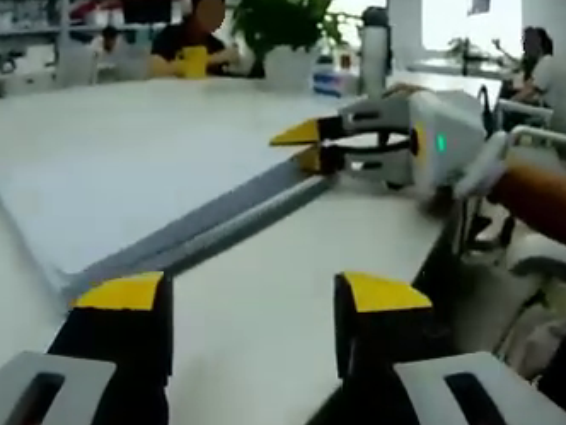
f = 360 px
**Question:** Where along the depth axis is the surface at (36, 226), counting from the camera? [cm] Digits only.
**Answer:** 20.0

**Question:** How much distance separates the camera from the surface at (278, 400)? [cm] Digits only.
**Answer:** 13.1

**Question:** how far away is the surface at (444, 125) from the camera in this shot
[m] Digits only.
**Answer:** 0.246

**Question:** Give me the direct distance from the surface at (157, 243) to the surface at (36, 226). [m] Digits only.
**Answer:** 0.092

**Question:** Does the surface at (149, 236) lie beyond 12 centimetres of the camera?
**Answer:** yes

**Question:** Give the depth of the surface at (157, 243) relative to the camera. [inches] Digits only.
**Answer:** 7.6

